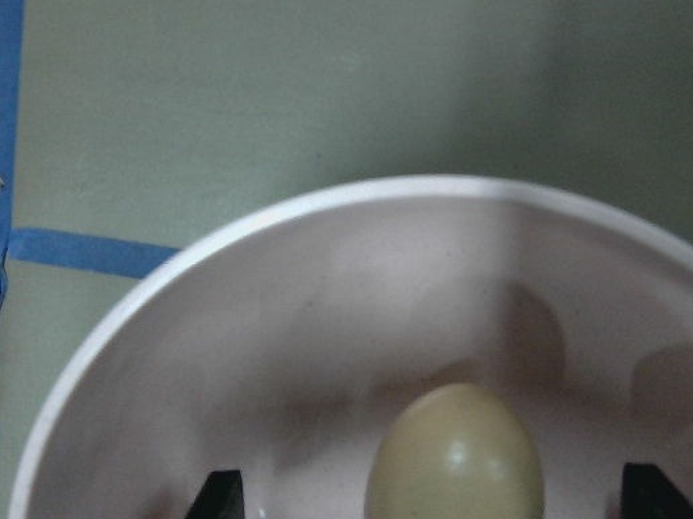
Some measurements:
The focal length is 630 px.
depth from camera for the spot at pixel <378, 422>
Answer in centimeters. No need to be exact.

Approximately 17 cm.

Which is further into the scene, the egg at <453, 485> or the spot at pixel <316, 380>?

The spot at pixel <316, 380> sits farther back.

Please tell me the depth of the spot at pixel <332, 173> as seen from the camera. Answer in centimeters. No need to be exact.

17 cm from the camera.

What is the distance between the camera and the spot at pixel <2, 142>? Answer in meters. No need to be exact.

The camera is 0.18 m from the spot at pixel <2, 142>.

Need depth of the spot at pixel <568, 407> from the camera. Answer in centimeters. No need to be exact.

Estimated at 16 cm.

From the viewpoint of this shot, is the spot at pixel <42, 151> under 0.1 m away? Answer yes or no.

no

